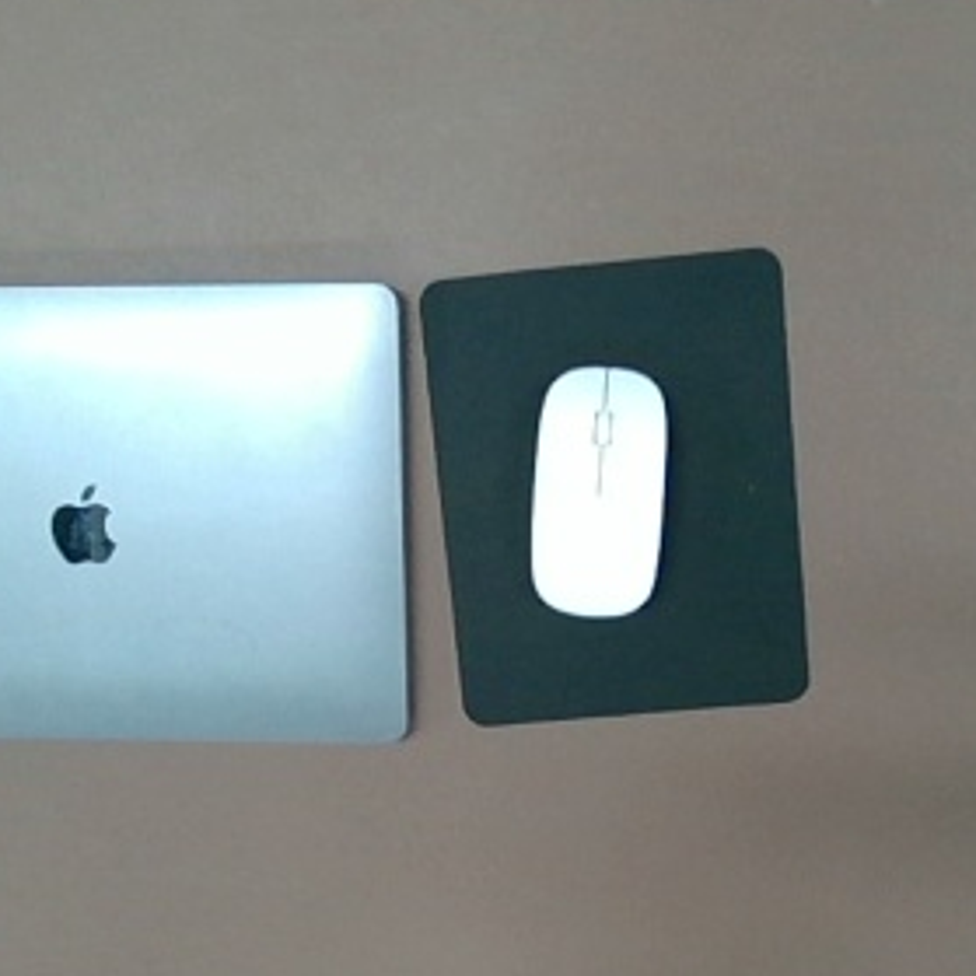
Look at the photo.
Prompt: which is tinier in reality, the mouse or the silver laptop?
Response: mouse

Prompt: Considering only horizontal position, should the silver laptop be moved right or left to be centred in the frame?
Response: right

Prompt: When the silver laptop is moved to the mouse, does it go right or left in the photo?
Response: right

